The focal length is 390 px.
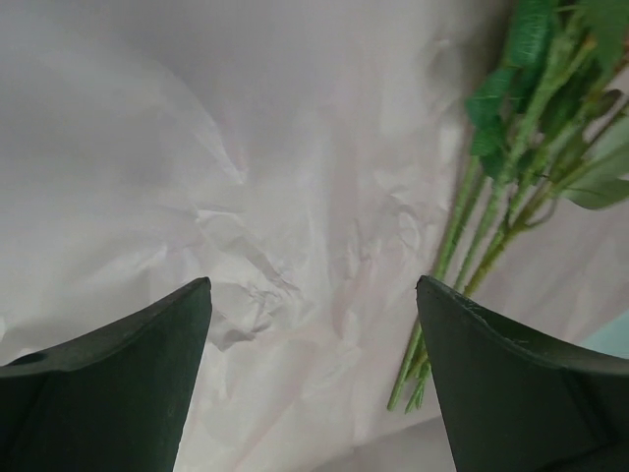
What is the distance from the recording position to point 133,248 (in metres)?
0.182

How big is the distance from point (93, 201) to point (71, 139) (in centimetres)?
2.7

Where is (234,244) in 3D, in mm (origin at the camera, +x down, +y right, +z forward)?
(3, -44, 203)

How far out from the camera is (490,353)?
0.085 m

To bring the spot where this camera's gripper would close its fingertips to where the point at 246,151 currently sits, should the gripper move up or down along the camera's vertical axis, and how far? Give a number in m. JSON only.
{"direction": "up", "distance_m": 0.059}

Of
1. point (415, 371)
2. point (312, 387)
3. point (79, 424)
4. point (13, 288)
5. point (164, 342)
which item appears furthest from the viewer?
point (415, 371)

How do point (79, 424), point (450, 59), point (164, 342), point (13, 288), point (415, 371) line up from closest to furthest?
point (79, 424) → point (164, 342) → point (13, 288) → point (450, 59) → point (415, 371)

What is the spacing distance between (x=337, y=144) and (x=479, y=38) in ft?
0.319

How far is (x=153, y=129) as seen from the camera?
162mm

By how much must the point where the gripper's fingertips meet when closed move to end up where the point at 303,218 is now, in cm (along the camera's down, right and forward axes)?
(-2.9, -0.6, 6.5)

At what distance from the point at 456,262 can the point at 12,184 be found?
0.269 metres

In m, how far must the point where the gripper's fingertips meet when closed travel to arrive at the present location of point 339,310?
0.116

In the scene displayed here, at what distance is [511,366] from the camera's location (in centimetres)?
7.7

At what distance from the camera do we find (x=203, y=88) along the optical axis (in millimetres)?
163

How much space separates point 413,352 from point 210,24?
271 millimetres

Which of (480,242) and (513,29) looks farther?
(480,242)

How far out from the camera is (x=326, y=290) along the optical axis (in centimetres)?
24.6

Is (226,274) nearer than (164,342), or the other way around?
(164,342)

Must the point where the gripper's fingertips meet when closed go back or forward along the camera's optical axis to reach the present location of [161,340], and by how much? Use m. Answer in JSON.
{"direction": "back", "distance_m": 0.049}

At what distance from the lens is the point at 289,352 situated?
0.258 m

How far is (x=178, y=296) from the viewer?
0.120 m

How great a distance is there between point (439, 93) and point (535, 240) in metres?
0.178

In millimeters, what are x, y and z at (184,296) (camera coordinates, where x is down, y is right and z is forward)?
(18, -42, 120)

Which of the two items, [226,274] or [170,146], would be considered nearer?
[170,146]

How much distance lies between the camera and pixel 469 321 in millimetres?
98

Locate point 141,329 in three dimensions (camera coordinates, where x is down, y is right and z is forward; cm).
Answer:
(2.2, -4.3, 9.3)
